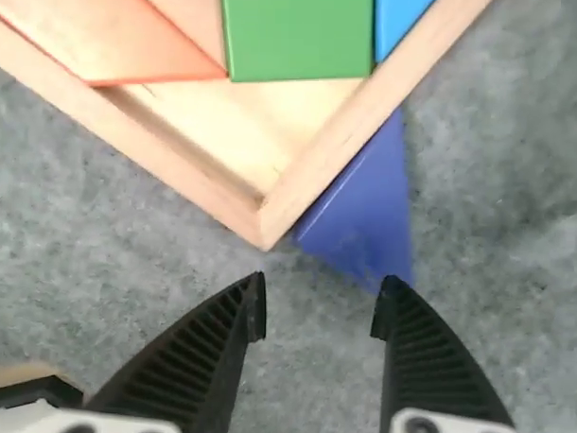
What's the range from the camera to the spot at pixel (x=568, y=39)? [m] Its depth is about 0.118 m.
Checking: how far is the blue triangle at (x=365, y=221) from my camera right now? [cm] 12.5 cm from the camera.
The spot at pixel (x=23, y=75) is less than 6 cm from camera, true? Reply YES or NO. NO
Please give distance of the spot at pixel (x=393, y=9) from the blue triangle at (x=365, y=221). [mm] Around 56 mm, point to point.
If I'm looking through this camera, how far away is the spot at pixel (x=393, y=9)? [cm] Estimated at 10.4 cm.
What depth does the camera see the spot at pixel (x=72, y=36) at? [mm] I'd say 105 mm.
